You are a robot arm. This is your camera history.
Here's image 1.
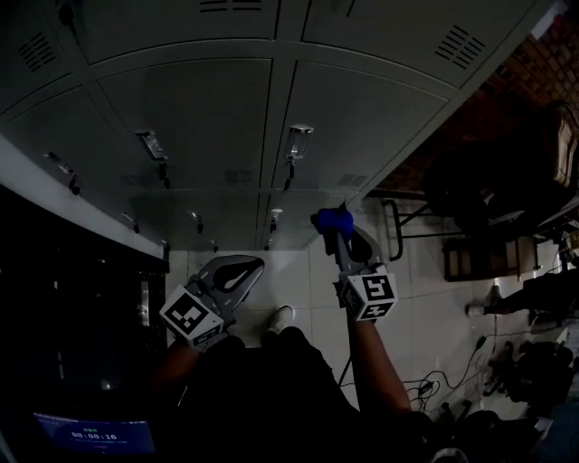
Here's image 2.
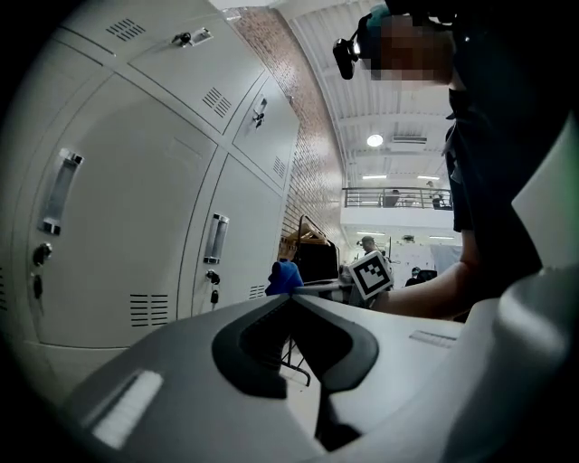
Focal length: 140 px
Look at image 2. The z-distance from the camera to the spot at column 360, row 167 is 517.5cm.
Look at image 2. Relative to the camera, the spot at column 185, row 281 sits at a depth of 21.3cm.
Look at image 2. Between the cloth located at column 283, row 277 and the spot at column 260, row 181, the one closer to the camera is the cloth located at column 283, row 277.
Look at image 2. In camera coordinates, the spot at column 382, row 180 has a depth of 522.9cm.
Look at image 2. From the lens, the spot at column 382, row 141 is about 389.9cm away.
